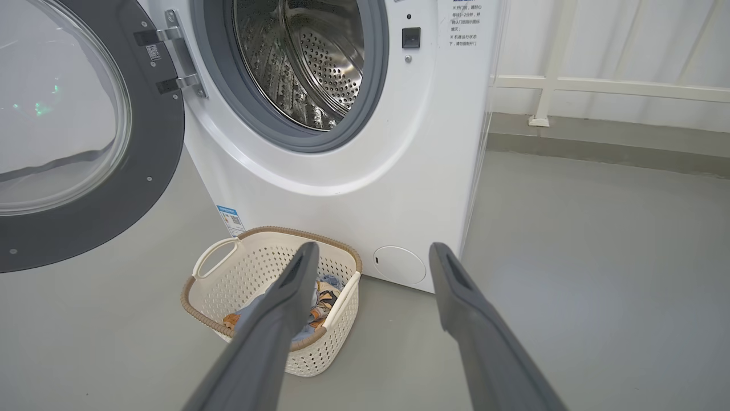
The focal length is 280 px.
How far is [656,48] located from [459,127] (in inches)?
37.66

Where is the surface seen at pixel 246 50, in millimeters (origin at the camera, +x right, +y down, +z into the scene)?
(-202, -266, 487)

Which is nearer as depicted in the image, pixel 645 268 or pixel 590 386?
pixel 590 386

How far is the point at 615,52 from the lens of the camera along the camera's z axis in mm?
836

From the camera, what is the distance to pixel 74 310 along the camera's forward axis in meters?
0.599

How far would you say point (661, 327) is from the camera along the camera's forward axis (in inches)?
17.68

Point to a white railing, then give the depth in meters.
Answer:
(599, 88), 0.874 meters

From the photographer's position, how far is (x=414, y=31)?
0.307m

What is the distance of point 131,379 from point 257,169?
16.57 inches

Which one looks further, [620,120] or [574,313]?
[620,120]

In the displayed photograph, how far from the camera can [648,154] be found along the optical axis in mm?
845

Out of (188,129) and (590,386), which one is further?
(188,129)

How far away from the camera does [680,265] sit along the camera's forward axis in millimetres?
549

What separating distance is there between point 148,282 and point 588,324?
0.900m

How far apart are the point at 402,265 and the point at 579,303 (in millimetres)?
329

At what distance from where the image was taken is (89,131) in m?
0.376

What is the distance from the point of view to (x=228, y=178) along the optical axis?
1.897ft

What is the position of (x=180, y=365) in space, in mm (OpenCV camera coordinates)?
(-315, 278, 481)
